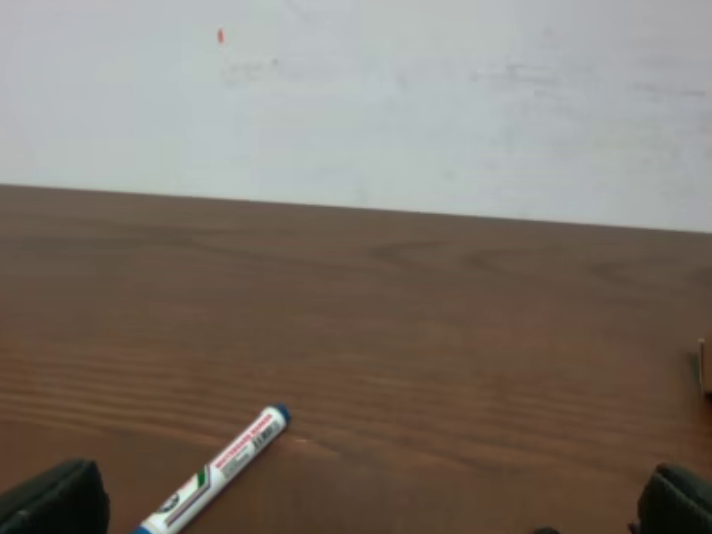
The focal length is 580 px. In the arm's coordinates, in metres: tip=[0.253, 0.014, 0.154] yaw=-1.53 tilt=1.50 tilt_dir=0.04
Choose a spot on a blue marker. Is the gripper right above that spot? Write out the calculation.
Blue marker: pixel (162, 525)
Spot straight below the gripper: below the image
Gap right in the image ≈ -0.089 m
Gap up in the image ≈ 0.108 m
Image right, in the arm's axes = (cos(yaw), sin(yaw)) = (cos(-1.53), sin(-1.53)) = (0.041, -0.999)
Image up, in the arm's axes = (-sin(yaw), cos(yaw)) = (0.999, 0.041)
Move = gap right × image right + gap up × image up = -0.089 × (0.041, -0.999) + 0.108 × (0.999, 0.041) = (0.104, 0.093) m
New position = tip + move = (0.253, 0.014) + (0.104, 0.093) = (0.357, 0.107) m
Length of the move = √(0.104² + 0.093²) = 0.140 m
Lined up (within 0.02 m)? 0.140 ≥ 0.02, so no
